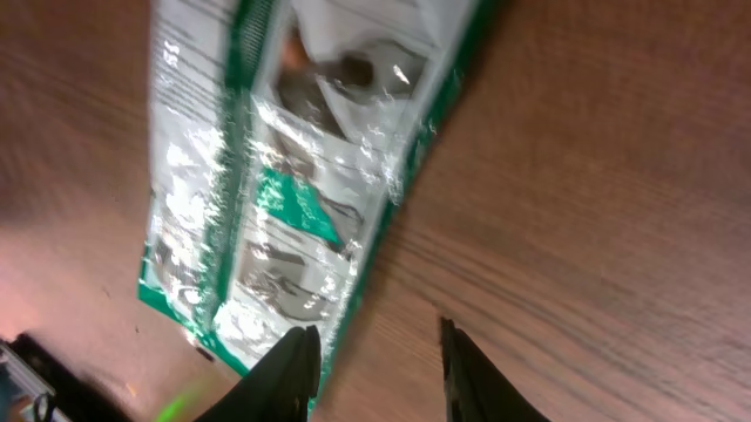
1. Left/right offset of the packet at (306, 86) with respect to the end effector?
2.3 centimetres left.
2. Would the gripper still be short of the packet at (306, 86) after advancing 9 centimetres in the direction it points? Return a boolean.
False
